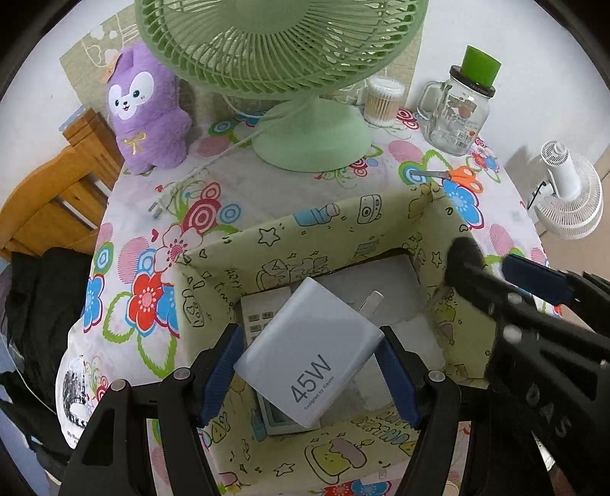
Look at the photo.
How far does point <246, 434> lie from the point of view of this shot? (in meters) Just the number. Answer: 0.123
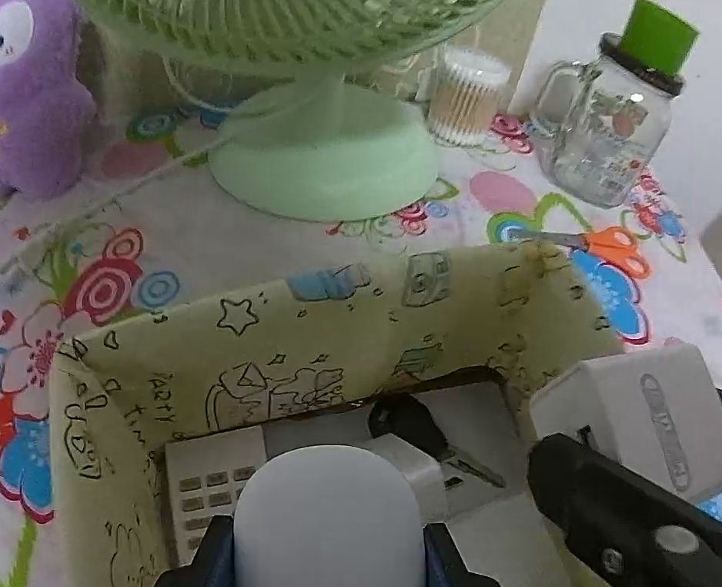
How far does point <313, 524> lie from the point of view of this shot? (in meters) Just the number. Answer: 0.095
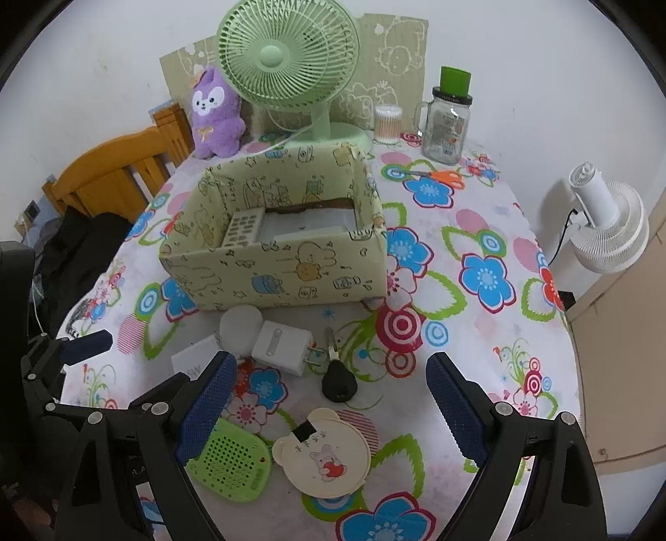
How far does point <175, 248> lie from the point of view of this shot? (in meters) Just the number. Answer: 0.206
